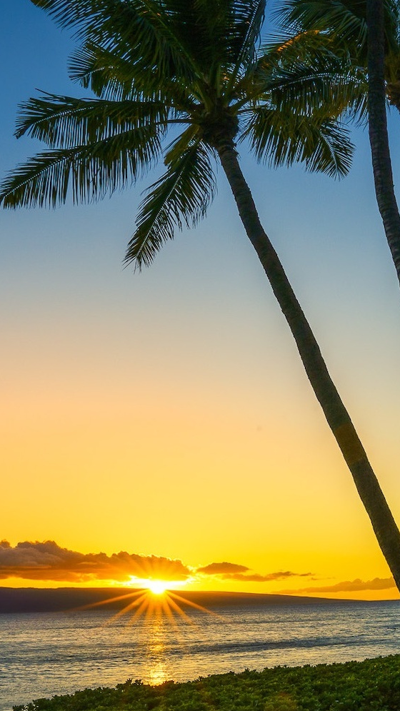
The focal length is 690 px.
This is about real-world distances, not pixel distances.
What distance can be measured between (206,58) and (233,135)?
118cm

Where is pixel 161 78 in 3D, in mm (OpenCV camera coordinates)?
(-568, -4112, 10441)

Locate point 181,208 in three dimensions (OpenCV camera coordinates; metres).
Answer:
(-0.34, -2.65, 12.62)

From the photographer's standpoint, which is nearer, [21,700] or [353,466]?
[353,466]

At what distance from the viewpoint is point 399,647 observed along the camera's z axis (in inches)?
2178

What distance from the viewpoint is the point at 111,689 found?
413 inches

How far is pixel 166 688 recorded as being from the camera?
33.5 feet

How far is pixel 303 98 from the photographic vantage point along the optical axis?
10.9 metres

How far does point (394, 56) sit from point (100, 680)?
40.0 meters

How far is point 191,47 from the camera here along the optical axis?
34.7 feet

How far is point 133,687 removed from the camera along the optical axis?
10.5 meters

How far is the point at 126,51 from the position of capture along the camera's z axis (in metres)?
10.3

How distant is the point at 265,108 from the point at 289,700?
29.2 feet

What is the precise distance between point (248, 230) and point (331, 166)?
16.7ft

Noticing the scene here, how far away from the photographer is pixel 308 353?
8.90 m

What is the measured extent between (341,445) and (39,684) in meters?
40.3

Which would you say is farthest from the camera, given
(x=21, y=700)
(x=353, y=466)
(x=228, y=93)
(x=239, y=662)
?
(x=239, y=662)

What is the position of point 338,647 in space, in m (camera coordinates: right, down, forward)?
(11.80, 24.92, 58.10)

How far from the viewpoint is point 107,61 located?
10.6m

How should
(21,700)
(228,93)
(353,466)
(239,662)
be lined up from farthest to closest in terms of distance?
(239,662)
(21,700)
(228,93)
(353,466)

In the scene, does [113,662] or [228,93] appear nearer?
[228,93]

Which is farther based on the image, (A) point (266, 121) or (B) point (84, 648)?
(B) point (84, 648)

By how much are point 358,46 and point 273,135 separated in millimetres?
1951
